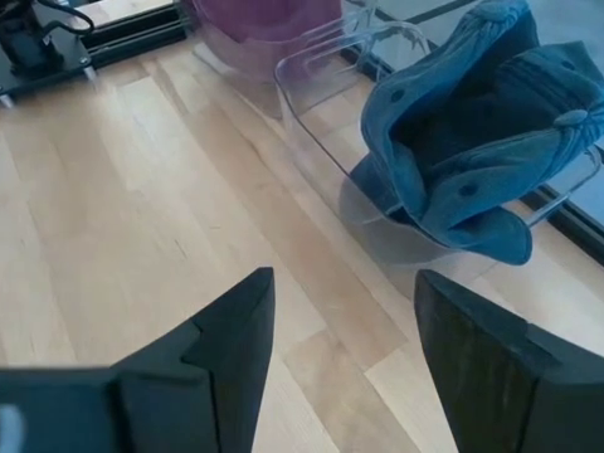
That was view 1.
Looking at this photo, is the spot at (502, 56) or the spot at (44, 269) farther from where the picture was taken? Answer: spot at (44, 269)
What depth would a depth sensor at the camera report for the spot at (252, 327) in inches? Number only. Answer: 3.1
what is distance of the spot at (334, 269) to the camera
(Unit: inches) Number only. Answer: 14.9
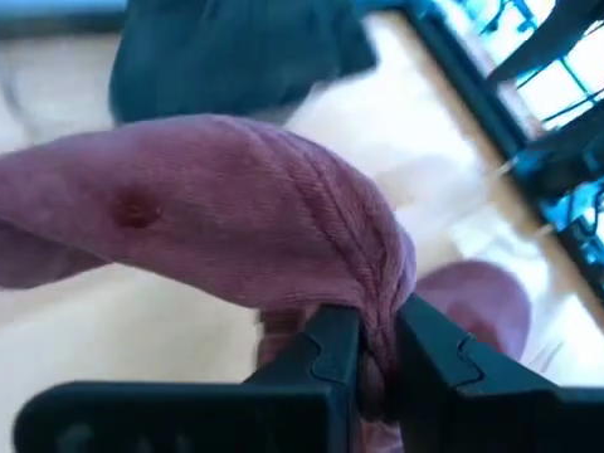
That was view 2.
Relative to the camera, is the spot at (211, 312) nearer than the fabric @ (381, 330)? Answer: Nope.
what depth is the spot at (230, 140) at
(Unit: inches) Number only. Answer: 4.3
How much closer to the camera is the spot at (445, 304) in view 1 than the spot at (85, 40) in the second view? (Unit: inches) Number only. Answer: 12.4
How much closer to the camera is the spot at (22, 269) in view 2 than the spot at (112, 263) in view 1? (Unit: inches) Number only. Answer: 10.3
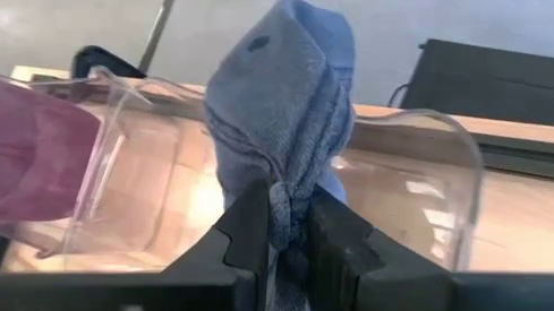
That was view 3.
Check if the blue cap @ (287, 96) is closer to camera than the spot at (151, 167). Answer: Yep.
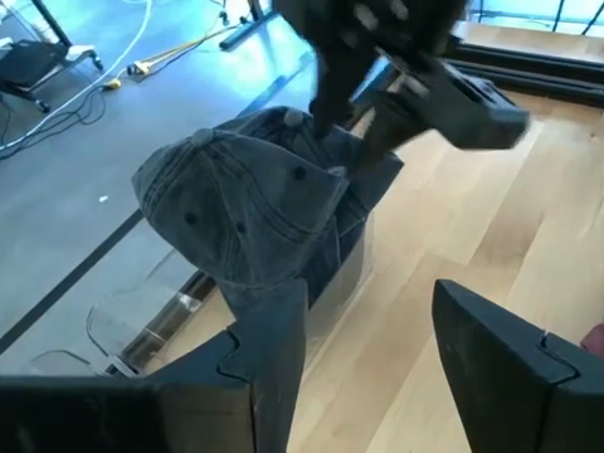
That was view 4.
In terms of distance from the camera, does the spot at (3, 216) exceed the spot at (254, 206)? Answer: Yep.
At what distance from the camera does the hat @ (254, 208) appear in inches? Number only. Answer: 12.5
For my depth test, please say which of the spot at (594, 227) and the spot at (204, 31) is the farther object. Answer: spot at (204, 31)
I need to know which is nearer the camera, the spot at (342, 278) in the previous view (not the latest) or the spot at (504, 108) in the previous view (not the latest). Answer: spot at (342, 278) in the previous view (not the latest)
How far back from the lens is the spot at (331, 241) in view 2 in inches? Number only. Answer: 4.0
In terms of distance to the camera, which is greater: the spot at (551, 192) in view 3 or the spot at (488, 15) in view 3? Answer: spot at (488, 15) in view 3
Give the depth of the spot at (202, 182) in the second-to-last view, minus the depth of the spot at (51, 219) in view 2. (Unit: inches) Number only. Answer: 10.2
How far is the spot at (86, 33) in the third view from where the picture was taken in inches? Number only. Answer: 78.7
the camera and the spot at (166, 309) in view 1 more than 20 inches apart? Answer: Nope.
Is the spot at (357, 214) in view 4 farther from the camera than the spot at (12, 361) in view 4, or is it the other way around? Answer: spot at (12, 361) in view 4
